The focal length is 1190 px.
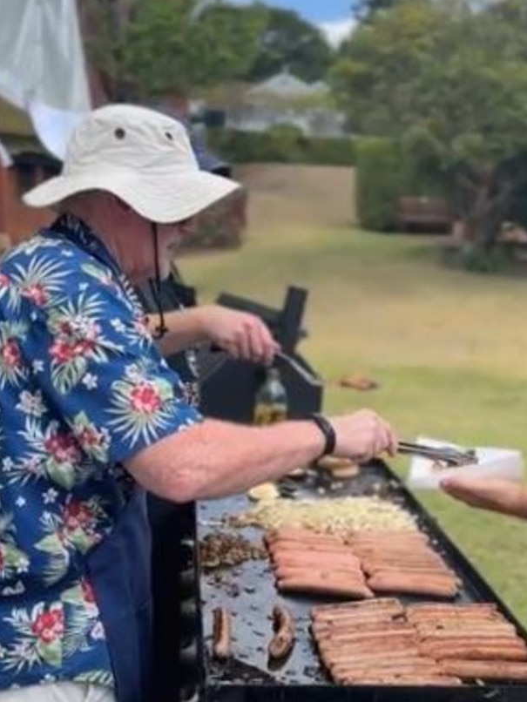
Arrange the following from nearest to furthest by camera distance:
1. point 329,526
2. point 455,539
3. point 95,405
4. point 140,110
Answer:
1. point 95,405
2. point 140,110
3. point 329,526
4. point 455,539

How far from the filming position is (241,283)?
17.4m

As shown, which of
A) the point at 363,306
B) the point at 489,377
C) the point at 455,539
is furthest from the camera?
the point at 363,306

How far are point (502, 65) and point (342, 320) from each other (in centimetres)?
558

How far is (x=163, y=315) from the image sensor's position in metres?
2.77

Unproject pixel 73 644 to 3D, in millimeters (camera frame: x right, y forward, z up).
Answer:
(-300, 1877, -464)

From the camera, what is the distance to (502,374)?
476 inches

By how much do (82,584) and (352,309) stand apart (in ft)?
48.2

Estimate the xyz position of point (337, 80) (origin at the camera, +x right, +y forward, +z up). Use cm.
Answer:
(129, 2083, 472)

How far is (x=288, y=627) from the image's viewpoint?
226 cm

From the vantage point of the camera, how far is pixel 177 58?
53.1 feet

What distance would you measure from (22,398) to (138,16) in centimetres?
1461

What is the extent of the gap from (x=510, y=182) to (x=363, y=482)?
16.8 meters

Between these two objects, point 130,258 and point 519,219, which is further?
point 519,219

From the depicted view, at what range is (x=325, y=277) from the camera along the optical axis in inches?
749

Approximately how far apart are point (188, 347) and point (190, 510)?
464mm

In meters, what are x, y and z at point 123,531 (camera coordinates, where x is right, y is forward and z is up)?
(-0.23, 1.95, -0.30)

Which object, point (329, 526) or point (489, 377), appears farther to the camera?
point (489, 377)

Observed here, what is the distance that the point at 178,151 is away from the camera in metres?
2.03

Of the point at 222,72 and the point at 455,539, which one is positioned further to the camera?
the point at 222,72

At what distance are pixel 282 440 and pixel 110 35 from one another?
14.3 metres

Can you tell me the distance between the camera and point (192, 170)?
2.04 m

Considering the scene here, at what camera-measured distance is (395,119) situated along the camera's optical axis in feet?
65.0
